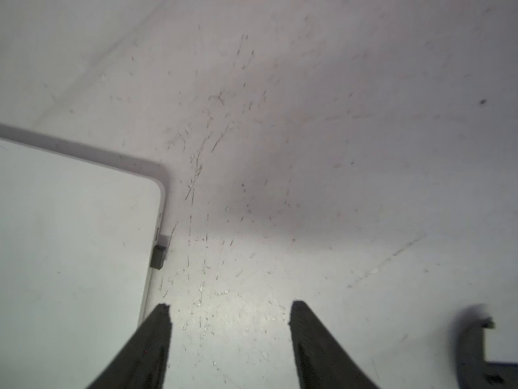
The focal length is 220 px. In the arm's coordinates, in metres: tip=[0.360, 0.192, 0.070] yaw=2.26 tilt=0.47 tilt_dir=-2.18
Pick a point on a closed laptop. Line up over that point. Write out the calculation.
Closed laptop: pixel (39, 236)
Going straight down, the gripper lands at: (240, 268)
Gap right in the picture ≈ -0.144 m
Gap up in the picture ≈ 0.016 m
Picture right, in the arm's axes = (cos(yaw), sin(yaw)) = (cos(2.26), sin(2.26)) = (-0.636, 0.772)
Picture up, in the arm's axes = (-sin(yaw), cos(yaw)) = (-0.772, -0.636)
Move = gap right * picture right + gap up * picture up = -0.144 * (-0.636, 0.772) + 0.016 * (-0.772, -0.636) = (0.079, -0.121) m
Target = tip + move = (0.360, 0.192) + (0.079, -0.121) = (0.439, 0.071) m
Length of the move = sqrt(0.079^2 + (-0.121)^2) = 0.145 m
Lined up before the move (within 0.02 m)? 0.145 >= 0.02, so no
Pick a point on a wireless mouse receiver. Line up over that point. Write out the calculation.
Wireless mouse receiver: pixel (158, 257)
Going straight down, the gripper lands at: (240, 268)
Gap right in the picture ≈ -0.056 m
Gap up in the picture ≈ 0.006 m
Picture right, in the arm's axes = (cos(yaw), sin(yaw)) = (cos(2.26), sin(2.26)) = (-0.636, 0.772)
Picture up, in the arm's axes = (-sin(yaw), cos(yaw)) = (-0.772, -0.636)
Move = gap right * picture right + gap up * picture up = -0.056 * (-0.636, 0.772) + 0.006 * (-0.772, -0.636) = (0.031, -0.047) m
Target = tip + move = (0.360, 0.192) + (0.031, -0.047) = (0.391, 0.145) m
Length of the move = sqrt(0.031^2 + (-0.047)^2) = 0.056 m
Lined up before the move (within 0.02 m)? 0.056 >= 0.02, so no
